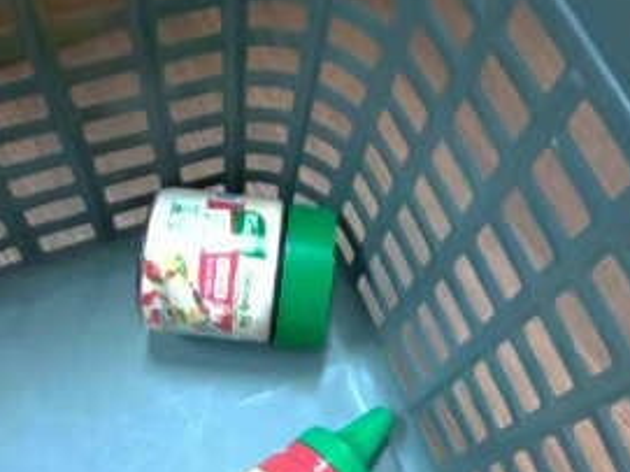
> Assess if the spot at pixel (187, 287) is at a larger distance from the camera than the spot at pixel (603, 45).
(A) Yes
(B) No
A
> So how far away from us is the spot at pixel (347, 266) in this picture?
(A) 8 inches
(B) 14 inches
B
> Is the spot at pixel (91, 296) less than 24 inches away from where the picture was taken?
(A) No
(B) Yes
B
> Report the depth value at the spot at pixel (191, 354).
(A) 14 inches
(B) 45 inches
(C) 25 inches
A
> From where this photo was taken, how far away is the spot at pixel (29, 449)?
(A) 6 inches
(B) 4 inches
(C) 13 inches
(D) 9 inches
C
